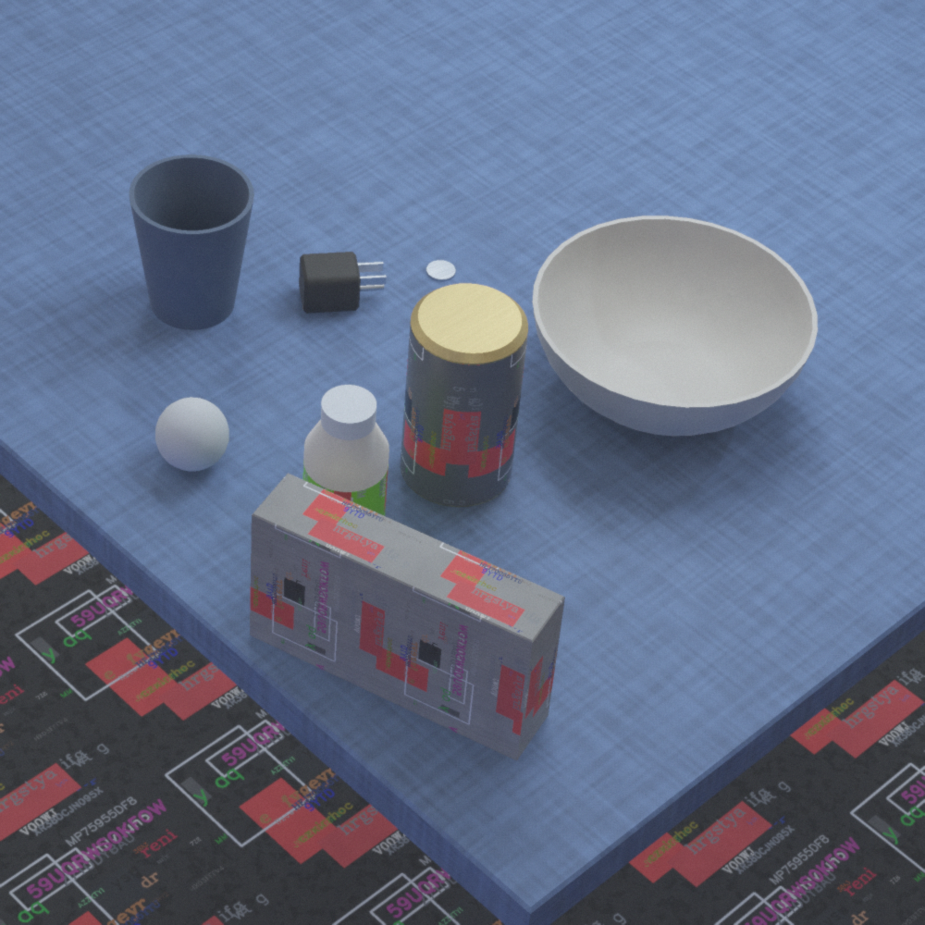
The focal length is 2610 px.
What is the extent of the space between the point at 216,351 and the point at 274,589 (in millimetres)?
245

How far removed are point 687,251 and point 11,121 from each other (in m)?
0.47

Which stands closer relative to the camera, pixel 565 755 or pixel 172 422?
pixel 565 755

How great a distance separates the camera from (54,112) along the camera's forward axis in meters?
1.75

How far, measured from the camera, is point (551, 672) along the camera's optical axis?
138.2 cm

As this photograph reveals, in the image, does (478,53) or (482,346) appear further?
(478,53)

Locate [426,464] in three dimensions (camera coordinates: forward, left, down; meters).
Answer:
(1.497, 0.020, 0.001)

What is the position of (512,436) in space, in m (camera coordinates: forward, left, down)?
(1.500, -0.029, -0.015)

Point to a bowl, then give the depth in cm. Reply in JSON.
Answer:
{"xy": [672, 323], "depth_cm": 163.4}

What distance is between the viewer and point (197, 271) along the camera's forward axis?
156.8 cm

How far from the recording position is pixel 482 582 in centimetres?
134.7

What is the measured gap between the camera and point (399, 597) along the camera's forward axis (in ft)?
4.43

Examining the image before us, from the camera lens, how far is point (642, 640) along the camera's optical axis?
145.6 cm

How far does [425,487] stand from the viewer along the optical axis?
1510 mm

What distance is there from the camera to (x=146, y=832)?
2.34m

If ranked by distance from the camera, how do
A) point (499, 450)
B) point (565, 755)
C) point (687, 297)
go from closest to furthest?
point (565, 755) → point (499, 450) → point (687, 297)

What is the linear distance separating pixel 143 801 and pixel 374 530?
1.06 metres

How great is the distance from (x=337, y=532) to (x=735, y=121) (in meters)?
0.57

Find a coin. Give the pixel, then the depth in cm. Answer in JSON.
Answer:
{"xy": [440, 270], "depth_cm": 166.3}
